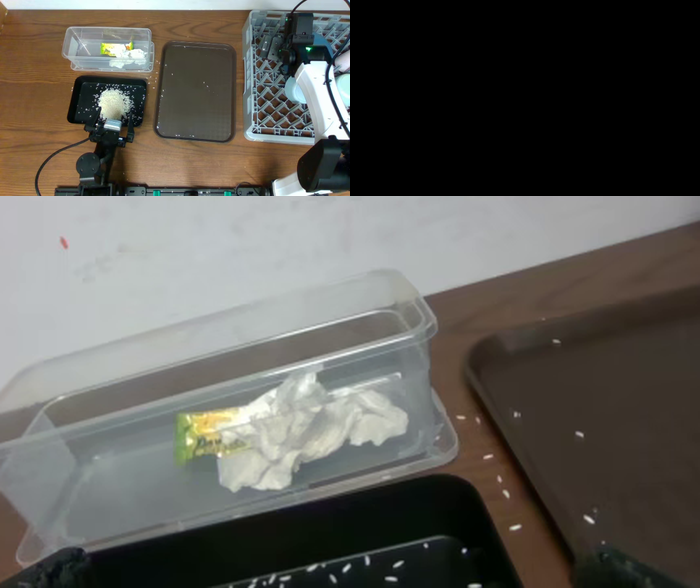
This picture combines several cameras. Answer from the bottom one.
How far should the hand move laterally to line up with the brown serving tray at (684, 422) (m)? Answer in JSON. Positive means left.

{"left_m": -0.230}

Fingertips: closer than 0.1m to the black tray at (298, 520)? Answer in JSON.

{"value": false}

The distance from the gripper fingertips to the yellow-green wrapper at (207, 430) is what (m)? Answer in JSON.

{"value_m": 0.264}

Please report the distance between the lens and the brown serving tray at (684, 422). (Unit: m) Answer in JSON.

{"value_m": 0.340}

